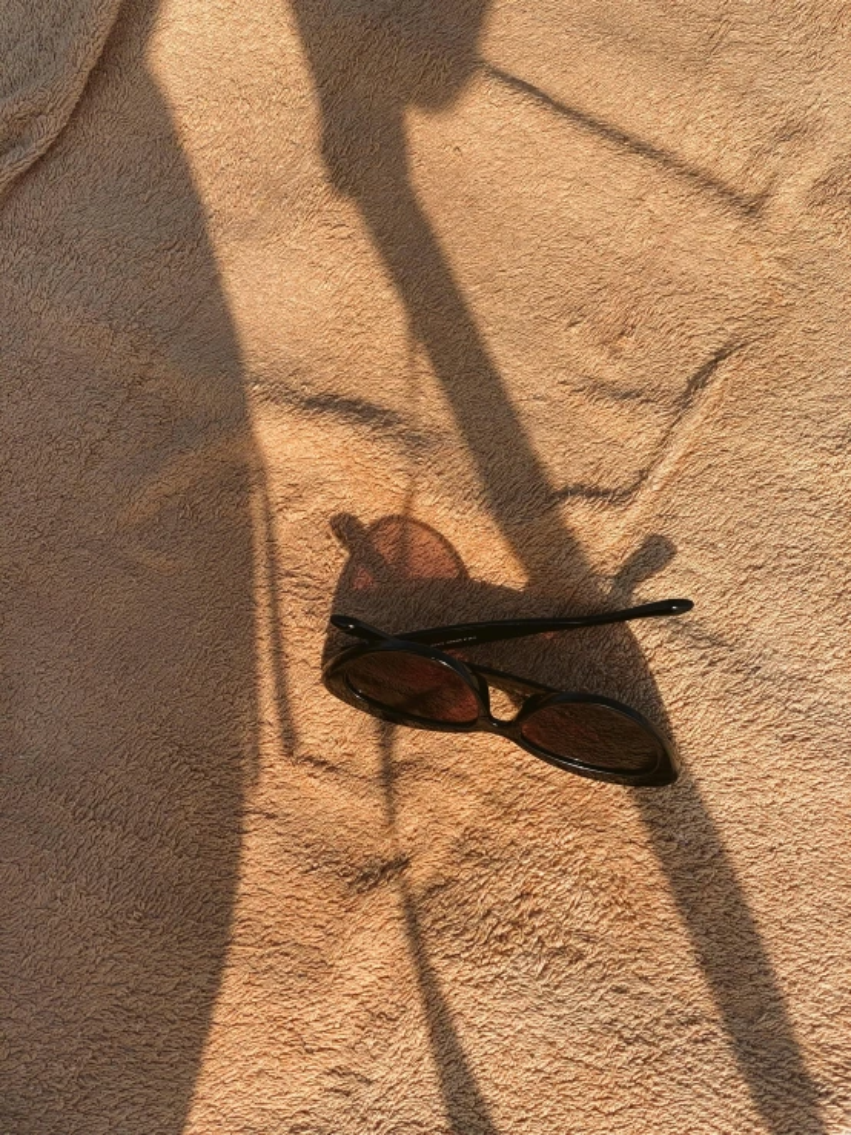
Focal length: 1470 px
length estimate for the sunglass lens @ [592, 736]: 5.3 cm
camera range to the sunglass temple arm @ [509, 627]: 58.5 cm
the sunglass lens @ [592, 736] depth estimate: 56.8 cm
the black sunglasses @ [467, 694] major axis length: 13.7 cm
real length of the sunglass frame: 14.2 cm
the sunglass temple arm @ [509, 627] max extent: 14.2 cm
